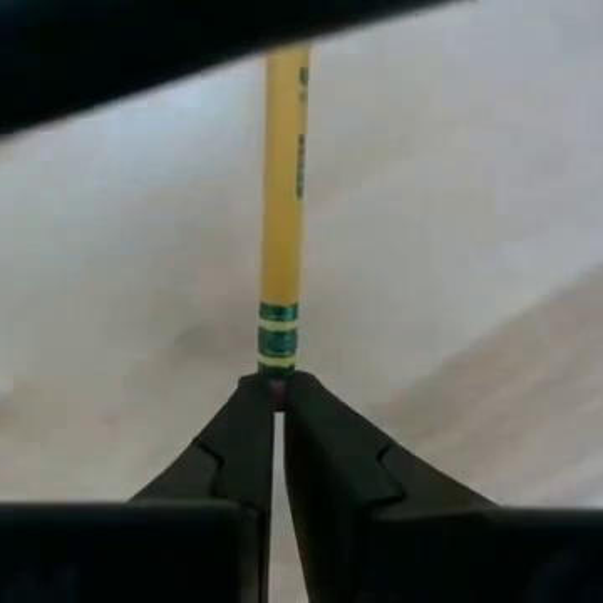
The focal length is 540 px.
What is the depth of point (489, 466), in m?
0.127
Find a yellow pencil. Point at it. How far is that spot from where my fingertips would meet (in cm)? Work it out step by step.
Where the fingertips would meet: pixel (282, 401), depth ≈ 11.0 cm
Yellow pencil: pixel (288, 61), depth ≈ 9.9 cm
Forward = object depth - fingertip depth = 9.9 - 11.0 = -1.1 cm
Right of the fingertips ≈ 0.0 cm
Down from the fingertips ≈ -6.4 cm
Total distance = √(forward² + right² + down²) = √((-1.1)² + 0.0² + (-6.4)²) = 6.5 cm
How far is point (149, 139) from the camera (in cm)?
11.7
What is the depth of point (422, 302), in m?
0.122
